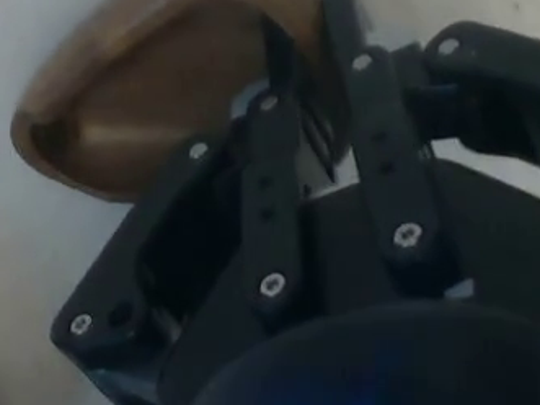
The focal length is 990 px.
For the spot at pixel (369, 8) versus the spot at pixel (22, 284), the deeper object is the spot at pixel (22, 284).
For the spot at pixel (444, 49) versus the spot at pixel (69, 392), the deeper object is the spot at pixel (69, 392).
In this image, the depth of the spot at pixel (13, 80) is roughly 0.304 m.
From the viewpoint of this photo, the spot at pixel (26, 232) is 0.340 m away.
